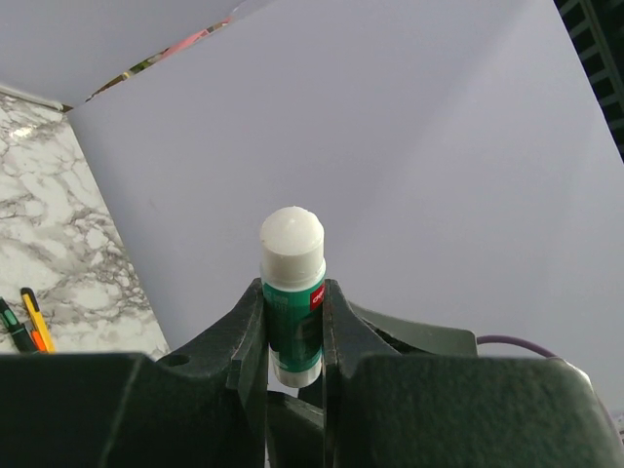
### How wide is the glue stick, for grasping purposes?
1.8 cm.

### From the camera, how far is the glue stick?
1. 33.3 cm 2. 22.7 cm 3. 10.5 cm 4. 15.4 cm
3

